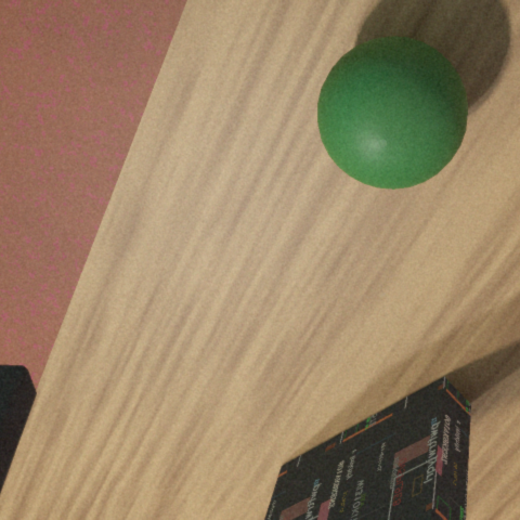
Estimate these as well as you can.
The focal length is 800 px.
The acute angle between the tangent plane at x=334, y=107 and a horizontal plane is 48°.
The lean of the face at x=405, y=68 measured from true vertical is 33°.
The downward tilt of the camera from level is 55°.
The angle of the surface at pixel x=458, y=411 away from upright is 0°.
